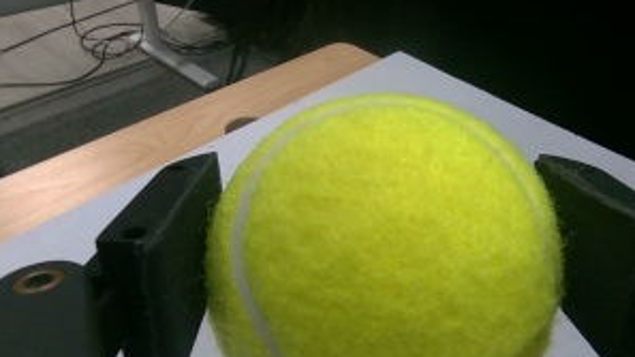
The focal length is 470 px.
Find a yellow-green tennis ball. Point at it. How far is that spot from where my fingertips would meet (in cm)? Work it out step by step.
Where the fingertips would meet: pixel (366, 206), depth ≈ 10.8 cm
Yellow-green tennis ball: pixel (385, 242), depth ≈ 7.7 cm
Ahead = object depth − fingertip depth = 7.7 − 10.8 = -3.1 cm
Right of the fingertips ≈ 0.2 cm
Down from the fingertips ≈ 0.7 cm
Distance = √(ahead² + right² + down²) = √((-3.1)² + 0.2² + 0.7²) = 3.2 cm
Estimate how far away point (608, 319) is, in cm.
8.6
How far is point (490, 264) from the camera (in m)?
0.08
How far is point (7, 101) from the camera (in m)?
1.62
